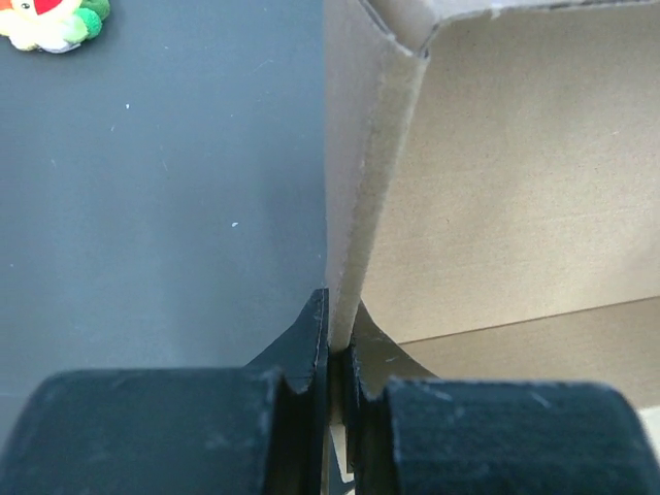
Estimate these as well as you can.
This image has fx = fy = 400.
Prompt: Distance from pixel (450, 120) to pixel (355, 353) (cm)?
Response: 7.7 centimeters.

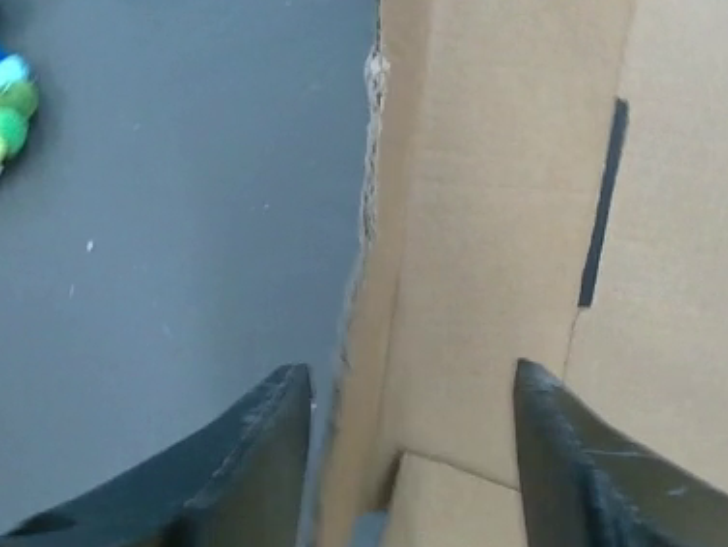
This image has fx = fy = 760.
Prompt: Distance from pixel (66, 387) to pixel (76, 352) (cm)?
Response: 1.3 centimeters.

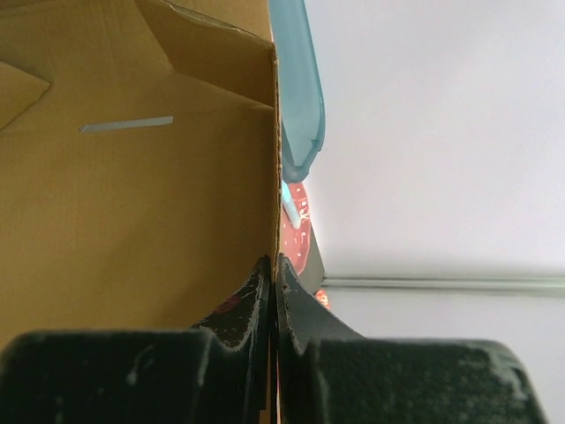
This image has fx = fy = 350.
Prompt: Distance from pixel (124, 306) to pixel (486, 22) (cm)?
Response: 59.5 centimeters.

